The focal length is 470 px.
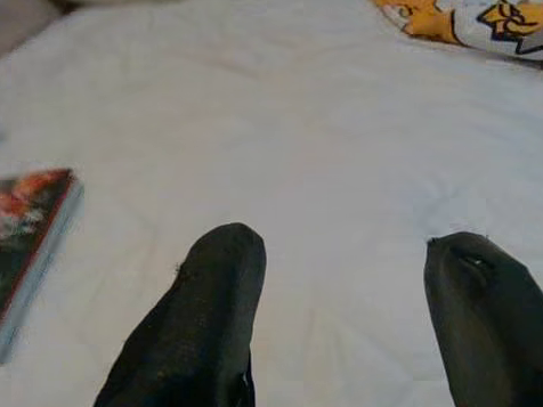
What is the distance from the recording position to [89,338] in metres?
0.330

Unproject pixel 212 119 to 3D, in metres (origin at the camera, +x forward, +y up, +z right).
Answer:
(0.580, 0.103, -0.071)

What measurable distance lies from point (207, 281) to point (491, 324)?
1.76 inches

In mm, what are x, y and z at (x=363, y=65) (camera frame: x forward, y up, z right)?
(656, 195, 131)

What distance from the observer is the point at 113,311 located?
1.133 feet

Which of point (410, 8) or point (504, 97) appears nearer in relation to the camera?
point (504, 97)

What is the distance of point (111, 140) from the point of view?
0.568 metres

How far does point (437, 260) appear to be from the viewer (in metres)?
0.095

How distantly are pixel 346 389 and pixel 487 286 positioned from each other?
0.758 ft

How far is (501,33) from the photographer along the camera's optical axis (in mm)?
598

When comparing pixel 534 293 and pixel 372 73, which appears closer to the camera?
pixel 534 293

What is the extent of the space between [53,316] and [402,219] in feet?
0.916

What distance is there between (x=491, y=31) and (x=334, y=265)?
45.1cm

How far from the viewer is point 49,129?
620 mm

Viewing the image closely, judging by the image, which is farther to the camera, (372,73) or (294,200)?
(372,73)

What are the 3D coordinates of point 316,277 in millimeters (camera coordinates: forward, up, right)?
(344, -56, 34)

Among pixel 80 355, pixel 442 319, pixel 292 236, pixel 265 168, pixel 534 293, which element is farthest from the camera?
pixel 265 168

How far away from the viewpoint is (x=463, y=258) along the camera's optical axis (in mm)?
83

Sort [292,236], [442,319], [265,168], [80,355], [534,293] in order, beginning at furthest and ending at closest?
1. [265,168]
2. [292,236]
3. [80,355]
4. [442,319]
5. [534,293]

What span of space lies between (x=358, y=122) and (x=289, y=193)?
0.146 metres

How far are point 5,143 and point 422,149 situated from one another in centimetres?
49.9

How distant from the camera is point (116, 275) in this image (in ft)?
1.228

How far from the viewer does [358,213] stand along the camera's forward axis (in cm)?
39.5
